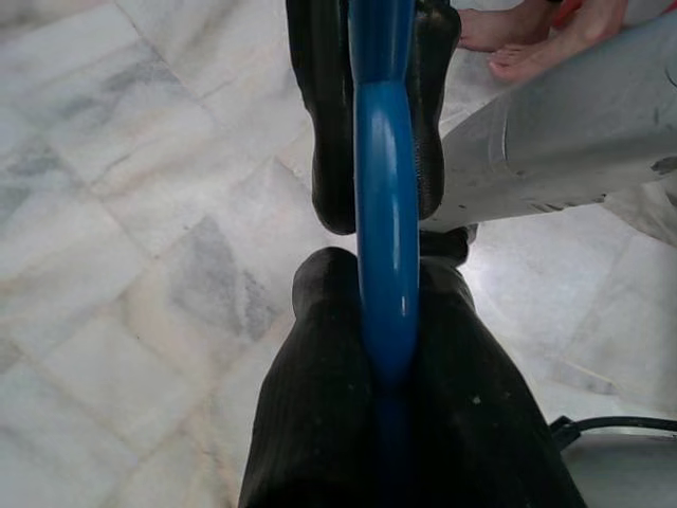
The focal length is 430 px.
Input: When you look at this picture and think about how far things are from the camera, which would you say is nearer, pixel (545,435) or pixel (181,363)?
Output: pixel (545,435)
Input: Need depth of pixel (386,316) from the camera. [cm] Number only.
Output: 6.5
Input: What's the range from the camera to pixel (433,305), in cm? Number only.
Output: 7.1
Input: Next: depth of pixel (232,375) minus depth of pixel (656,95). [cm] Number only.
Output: 59.3
